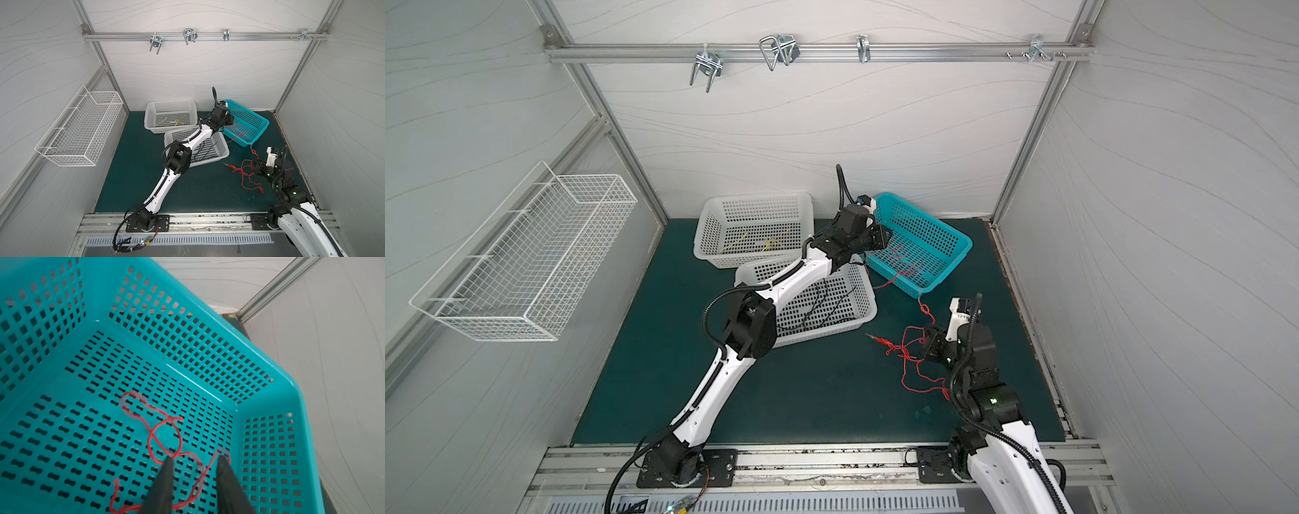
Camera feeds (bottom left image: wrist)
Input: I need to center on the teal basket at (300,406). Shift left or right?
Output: right
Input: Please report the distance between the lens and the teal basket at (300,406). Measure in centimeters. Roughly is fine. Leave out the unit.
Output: 27
